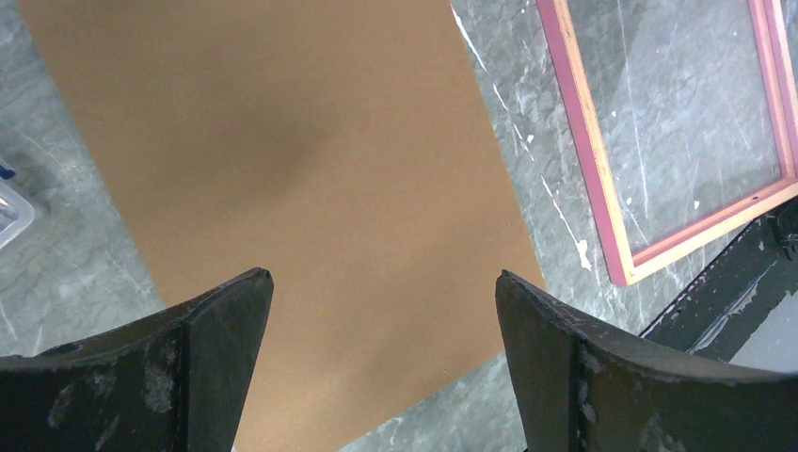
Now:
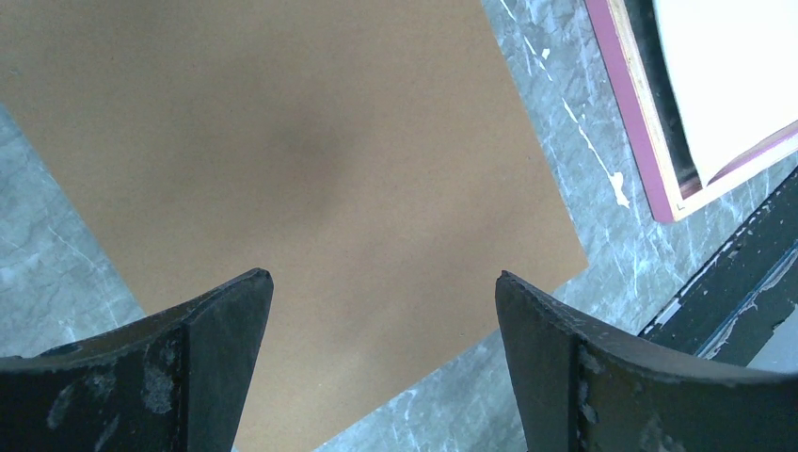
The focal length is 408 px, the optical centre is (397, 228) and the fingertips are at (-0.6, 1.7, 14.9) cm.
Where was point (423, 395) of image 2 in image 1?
[408, 423]
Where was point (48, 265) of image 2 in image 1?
[100, 284]
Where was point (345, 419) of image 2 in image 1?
[339, 441]
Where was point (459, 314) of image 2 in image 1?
[444, 352]
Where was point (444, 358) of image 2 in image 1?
[428, 390]
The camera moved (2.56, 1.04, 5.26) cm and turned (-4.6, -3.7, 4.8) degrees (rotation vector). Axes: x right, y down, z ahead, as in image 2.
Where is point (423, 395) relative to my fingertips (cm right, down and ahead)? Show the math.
In image 1: (408, 423)
Lens distortion: small
With the camera's turn undone = (408, 423) rotated by (4.6, 3.7, -4.8) degrees = (448, 382)
Parallax in x = 448 - 423 = 25 px
Pixels from centre = 448 - 397 = 51 px
Depth = (focal length * move right - pixels from centre * move ahead) / parallax = (408 * 2.56 - 51 * 5.26) / 25 = (1044.48 - 268.26) / 25 = 776.22 / 25 = 31.0 cm
Right of the camera = (x - centre x) * depth / focal length = (423 - 397) * 31.0 / 408 = 2.0 cm
Down from the camera = (y - centre y) * depth / focal length = (395 - 228) * 31.0 / 408 = 12.7 cm
From the fingertips = (right, down, depth) - fingertips = (2.0, 12.7, 31.0) - (-0.6, 1.7, 14.9) = (2.6, 11.0, 16.1) cm
If I closed now, would that point be between the fingertips? no
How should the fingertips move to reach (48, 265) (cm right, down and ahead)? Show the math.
In image 1: (100, 284)
Lens distortion: small
With the camera's turn undone = (100, 284) rotated by (4.6, 3.7, -4.8) degrees = (145, 272)
Parallax in x = 145 - 48 = 97 px
Pixels from centre = 145 - 397 = -252 px
Depth = (focal length * move right - pixels from centre * move ahead) / parallax = (408 * 2.56 - (-252) * 5.26) / 97 = (1044.48 - (-1325.52)) / 97 = 2370 / 97 = 24.4 cm
Right of the camera ≈ -21.2 cm
Down from the camera ≈ 2.2 cm
From the fingertips = (right, down, depth) - fingertips = (-21.2, 2.2, 24.4) - (-0.6, 1.7, 14.9) = (-20.6, 0.5, 9.5) cm
If I closed now, would that point be between the fingertips? no
